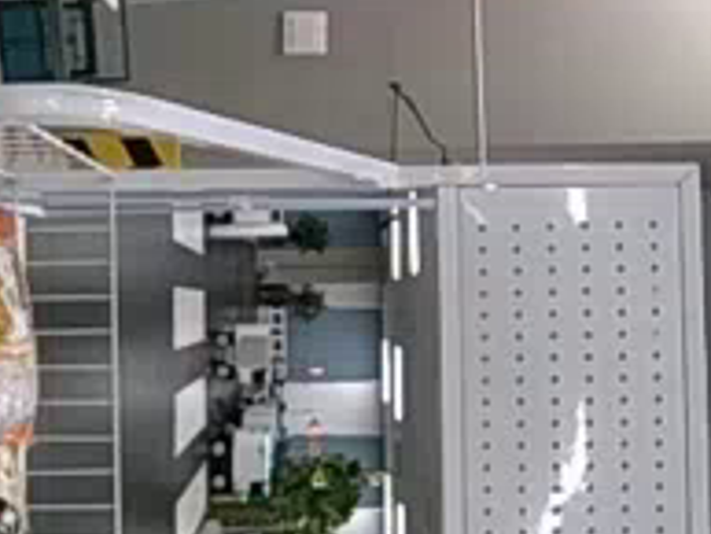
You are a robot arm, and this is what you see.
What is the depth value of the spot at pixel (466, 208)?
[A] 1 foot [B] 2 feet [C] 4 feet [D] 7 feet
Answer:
B
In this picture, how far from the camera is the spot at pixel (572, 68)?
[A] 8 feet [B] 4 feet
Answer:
A
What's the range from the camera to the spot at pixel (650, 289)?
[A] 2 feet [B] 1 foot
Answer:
A
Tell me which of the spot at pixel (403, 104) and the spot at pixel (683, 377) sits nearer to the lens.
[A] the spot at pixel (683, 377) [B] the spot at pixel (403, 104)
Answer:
A
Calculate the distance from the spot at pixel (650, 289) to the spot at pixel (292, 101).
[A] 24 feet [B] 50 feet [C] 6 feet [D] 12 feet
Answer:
C
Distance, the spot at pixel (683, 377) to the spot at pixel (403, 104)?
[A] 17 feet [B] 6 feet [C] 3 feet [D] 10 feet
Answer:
B
